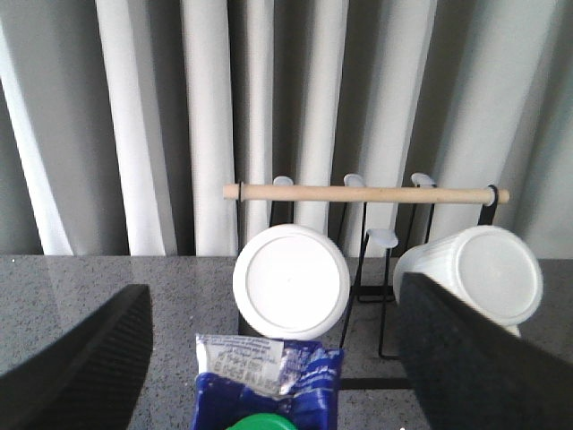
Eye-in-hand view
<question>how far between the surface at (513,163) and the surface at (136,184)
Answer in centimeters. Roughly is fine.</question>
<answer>Roughly 48 centimeters.</answer>
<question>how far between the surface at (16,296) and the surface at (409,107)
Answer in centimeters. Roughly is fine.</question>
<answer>Roughly 48 centimeters.</answer>
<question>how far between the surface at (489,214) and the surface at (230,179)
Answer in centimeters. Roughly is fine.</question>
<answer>Roughly 28 centimeters.</answer>
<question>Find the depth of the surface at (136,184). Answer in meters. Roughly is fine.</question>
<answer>Roughly 0.52 meters.</answer>
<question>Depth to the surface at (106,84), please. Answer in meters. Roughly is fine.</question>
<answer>Roughly 0.51 meters.</answer>
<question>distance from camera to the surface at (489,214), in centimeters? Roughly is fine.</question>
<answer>Roughly 39 centimeters.</answer>
